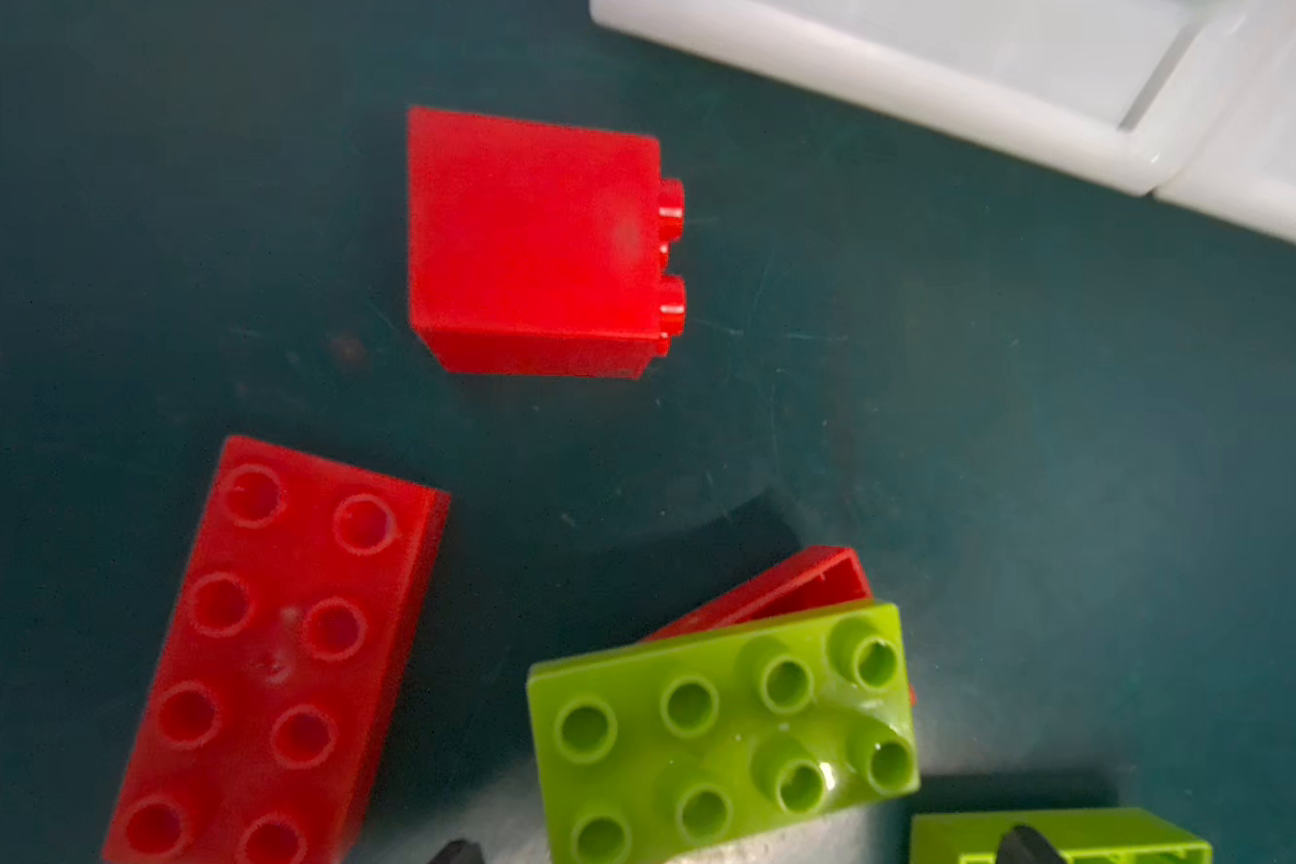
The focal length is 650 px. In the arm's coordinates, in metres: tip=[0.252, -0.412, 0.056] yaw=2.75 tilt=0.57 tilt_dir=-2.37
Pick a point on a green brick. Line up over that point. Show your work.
Green brick: at (701, 739)
Going straight down, the gripper lands at: (709, 833)
Gap right in the picture ≈ -0.001 m
Gap up in the picture ≈ 0.014 m
Picture right, in the arm's axes = (cos(yaw), sin(yaw)) = (cos(2.75), sin(2.75)) = (-0.924, 0.382)
Picture up, in the arm's axes = (-sin(yaw), cos(yaw)) = (-0.382, -0.924)
Move = gap right × picture right + gap up × picture up = -0.001 × (-0.924, 0.382) + 0.014 × (-0.382, -0.924) = (-0.004, -0.013) m
New position = tip + move = (0.252, -0.412) + (-0.004, -0.013) = (0.248, -0.425) m
Distance to move = √((-0.004)² + (-0.013)²) = 0.014 m
Already lined up (within 0.02 m)? 0.014 < 0.02, so yes
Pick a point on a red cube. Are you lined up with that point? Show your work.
Red cube: at (252, 770)
Going straight down, the gripper lands at: (709, 833)
Gap right in the picture ≈ -0.071 m
Gap up in the picture ≈ 0.010 m
Picture right, in the arm's axes = (cos(yaw), sin(yaw)) = (cos(2.75), sin(2.75)) = (-0.924, 0.382)
Picture up, in the arm's axes = (-sin(yaw), cos(yaw)) = (-0.382, -0.924)
Move = gap right × picture right + gap up × picture up = -0.071 × (-0.924, 0.382) + 0.010 × (-0.382, -0.924) = (0.062, -0.036) m
New position = tip + move = (0.252, -0.412) + (0.062, -0.036) = (0.314, -0.448) m
Distance to move = √(0.062² + (-0.036)²) = 0.072 m
Lined up (within 0.02 m)? 0.072 ≥ 0.02, so no
